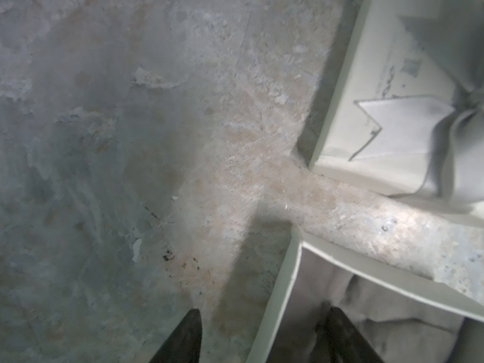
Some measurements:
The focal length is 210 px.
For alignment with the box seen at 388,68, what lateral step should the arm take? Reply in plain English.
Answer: The horizontal offset in the image from the tool tip to the box seen at 388,68 is 53 millimetres right.
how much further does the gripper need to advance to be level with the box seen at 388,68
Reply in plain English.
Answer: The remaining forward travel before the fingers are even with the box seen at 388,68 is 40 millimetres.
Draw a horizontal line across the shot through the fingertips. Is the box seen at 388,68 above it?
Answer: Yes.
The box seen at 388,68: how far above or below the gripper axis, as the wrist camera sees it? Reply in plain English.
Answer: The up/down move of the end effector in its own frame that lines it up with the box seen at 388,68 is 92 millimetres up.
